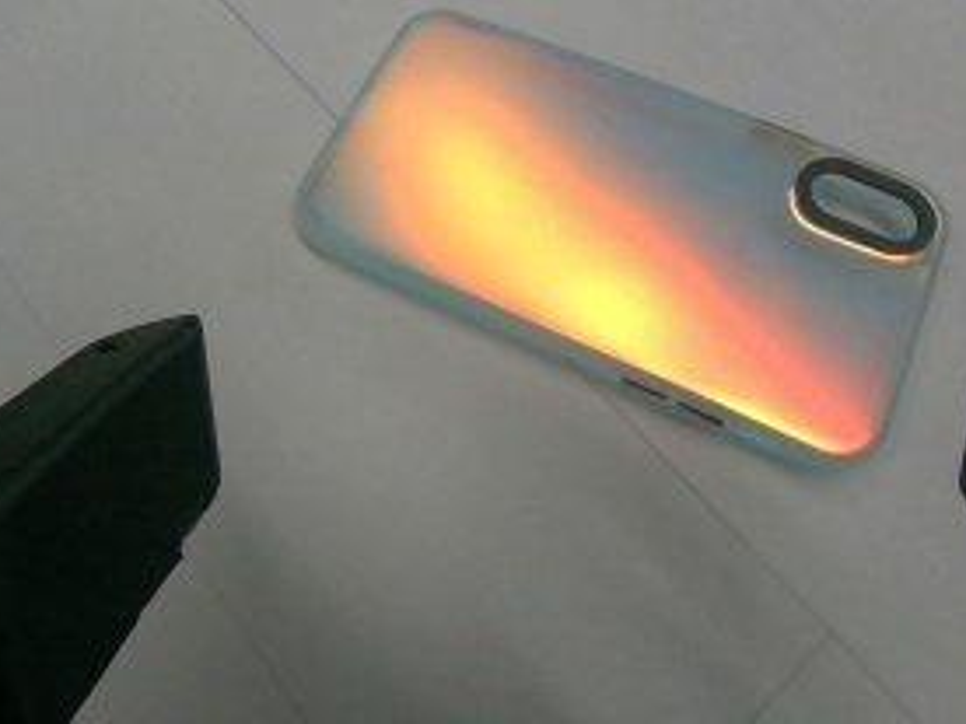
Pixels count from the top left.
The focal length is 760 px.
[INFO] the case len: 6.0 in.
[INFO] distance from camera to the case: 7.5 in.
